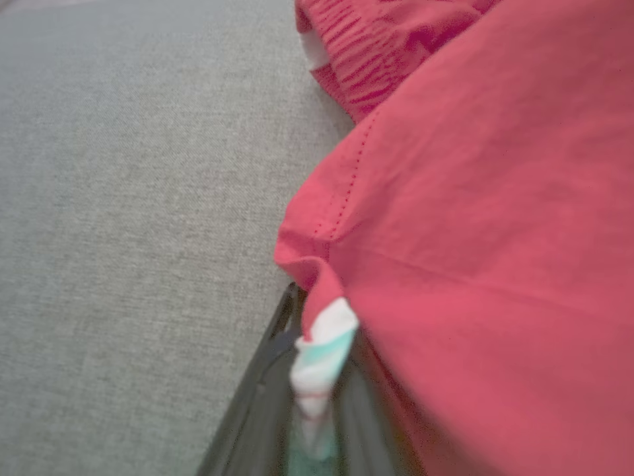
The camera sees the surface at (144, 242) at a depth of 11.6 centimeters.
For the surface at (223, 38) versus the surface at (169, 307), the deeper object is the surface at (223, 38).
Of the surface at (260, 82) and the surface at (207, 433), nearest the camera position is the surface at (207, 433).
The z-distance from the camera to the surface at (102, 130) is 15.5 centimeters.
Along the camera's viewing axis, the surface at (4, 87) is 19.5 centimeters out.
